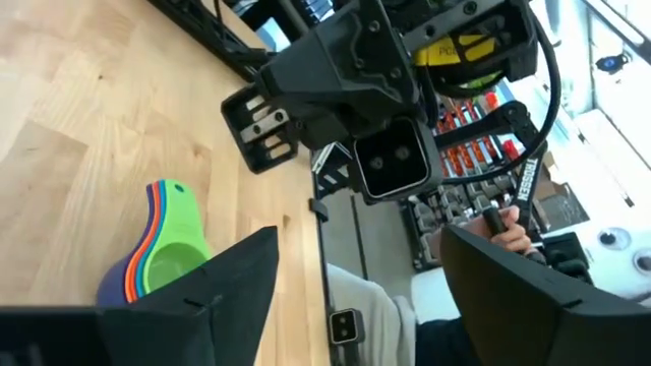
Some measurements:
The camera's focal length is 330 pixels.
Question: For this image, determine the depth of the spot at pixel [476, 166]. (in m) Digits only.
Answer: 3.450

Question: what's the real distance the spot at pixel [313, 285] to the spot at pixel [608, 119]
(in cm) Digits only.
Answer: 534.8

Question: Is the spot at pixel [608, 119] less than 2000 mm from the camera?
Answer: Nope.

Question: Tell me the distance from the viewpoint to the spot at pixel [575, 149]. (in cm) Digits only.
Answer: 416.9

